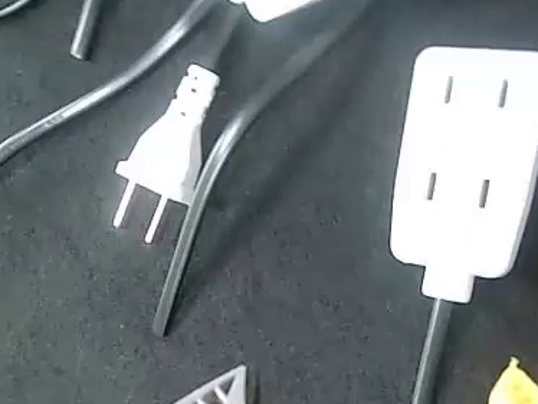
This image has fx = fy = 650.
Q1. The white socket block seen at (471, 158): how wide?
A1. The white socket block seen at (471, 158): about 3.1 centimetres.

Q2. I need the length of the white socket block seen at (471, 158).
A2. I'd guess 5.8 centimetres.

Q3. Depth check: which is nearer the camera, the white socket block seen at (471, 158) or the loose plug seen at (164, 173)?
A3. Pretty sure it's the white socket block.

